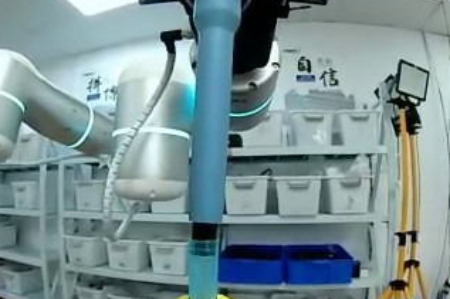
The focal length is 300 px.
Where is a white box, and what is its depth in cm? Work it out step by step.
Position in the image: (247, 192)
Opposite edges: (247, 176), (247, 214)
Apparent span = 214 - 176 = 38 px
True span ≈ 23.3 cm
Depth = focal length * true span / apparent span = 300 * 23.3 / 38 = 183.9 cm
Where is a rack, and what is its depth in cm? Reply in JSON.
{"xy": [33, 254], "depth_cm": 240.9}
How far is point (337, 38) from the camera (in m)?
2.221
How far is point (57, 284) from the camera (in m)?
2.359
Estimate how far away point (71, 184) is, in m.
2.528
